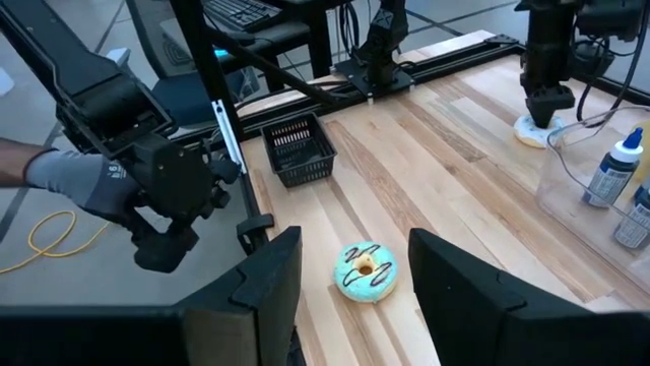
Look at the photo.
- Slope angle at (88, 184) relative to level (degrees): 37 deg
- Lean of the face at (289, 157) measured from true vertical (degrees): 88 deg
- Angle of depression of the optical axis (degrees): 43 deg
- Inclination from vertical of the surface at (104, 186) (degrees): 43 deg
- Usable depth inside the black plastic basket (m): 0.045 m
